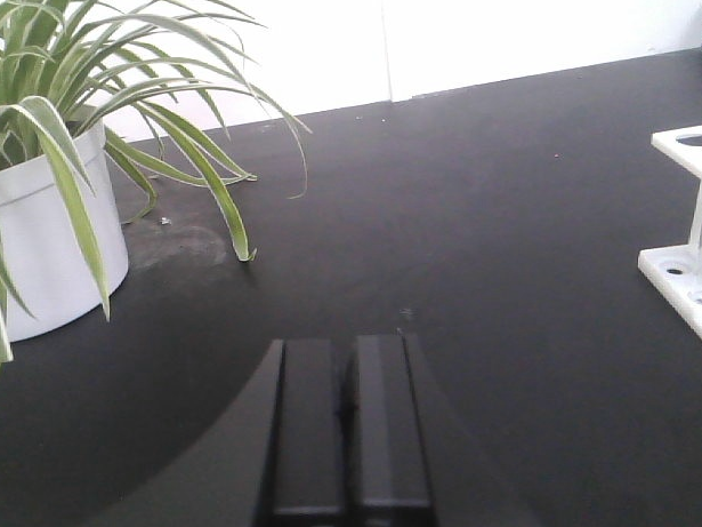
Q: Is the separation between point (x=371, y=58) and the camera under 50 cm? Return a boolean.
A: False
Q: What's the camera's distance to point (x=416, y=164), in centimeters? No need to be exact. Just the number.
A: 59
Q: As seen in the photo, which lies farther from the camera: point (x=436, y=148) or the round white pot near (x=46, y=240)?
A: point (x=436, y=148)
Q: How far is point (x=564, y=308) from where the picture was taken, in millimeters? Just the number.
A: 362
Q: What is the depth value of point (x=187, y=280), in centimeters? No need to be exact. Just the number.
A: 45
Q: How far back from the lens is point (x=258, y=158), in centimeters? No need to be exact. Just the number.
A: 66
